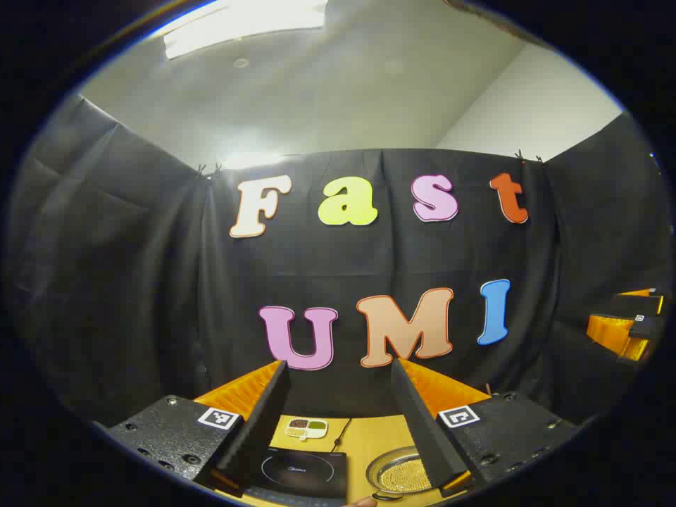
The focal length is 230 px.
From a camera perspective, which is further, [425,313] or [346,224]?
[346,224]

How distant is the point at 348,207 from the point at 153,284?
0.836m

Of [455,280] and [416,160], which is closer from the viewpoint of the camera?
[455,280]

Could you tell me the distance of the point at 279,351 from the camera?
752 millimetres

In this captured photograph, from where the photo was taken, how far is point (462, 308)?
2.188 feet

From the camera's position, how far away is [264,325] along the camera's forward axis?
781mm

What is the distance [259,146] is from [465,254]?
1300 millimetres

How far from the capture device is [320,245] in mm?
798

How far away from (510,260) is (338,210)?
689mm

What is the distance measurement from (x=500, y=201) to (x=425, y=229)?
1.179 ft

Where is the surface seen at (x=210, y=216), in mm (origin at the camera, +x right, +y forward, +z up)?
(-607, 941, 202)

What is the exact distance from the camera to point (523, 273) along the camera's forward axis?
2.069ft

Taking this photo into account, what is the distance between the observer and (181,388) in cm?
60.3

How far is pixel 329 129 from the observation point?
1.173m

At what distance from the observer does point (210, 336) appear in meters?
0.802

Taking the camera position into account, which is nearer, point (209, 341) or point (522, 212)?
point (522, 212)

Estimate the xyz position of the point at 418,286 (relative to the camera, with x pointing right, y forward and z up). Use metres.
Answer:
(0.266, 0.700, -0.122)
